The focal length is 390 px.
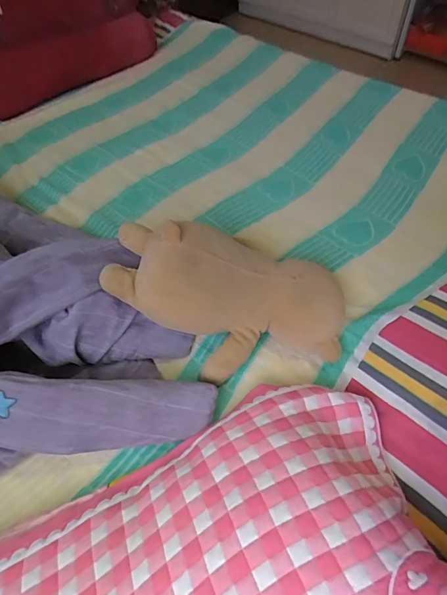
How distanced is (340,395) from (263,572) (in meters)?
0.287

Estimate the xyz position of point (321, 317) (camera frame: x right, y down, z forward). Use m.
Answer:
(0.169, 0.034, 0.664)

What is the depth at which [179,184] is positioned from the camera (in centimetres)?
98.2

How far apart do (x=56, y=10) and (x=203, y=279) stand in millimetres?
1012

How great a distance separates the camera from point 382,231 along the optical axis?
0.897 m

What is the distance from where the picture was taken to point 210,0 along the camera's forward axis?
2363mm

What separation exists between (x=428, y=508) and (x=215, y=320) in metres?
0.427

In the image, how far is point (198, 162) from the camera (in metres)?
1.017

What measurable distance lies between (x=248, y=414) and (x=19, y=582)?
1.174ft

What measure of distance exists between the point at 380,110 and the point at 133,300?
93.5cm

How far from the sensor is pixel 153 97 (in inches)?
47.55

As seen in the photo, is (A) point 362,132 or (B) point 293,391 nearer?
(B) point 293,391

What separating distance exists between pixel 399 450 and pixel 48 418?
55.0 centimetres

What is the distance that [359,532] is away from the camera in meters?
0.445

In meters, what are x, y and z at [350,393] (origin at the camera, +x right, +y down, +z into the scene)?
(0.210, 0.158, 0.637)

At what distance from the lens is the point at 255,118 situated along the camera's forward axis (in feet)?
3.683

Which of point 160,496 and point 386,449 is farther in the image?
point 386,449

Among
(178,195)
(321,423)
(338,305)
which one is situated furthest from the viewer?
(178,195)

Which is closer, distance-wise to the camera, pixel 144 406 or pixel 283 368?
pixel 144 406

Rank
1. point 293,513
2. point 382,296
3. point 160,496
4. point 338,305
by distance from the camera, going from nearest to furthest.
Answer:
point 293,513, point 160,496, point 338,305, point 382,296

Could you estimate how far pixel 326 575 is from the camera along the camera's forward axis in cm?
41.5

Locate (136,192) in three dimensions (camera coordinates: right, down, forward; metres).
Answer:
(-0.226, -0.273, 1.002)

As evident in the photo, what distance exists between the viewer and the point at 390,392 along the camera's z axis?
2.166ft
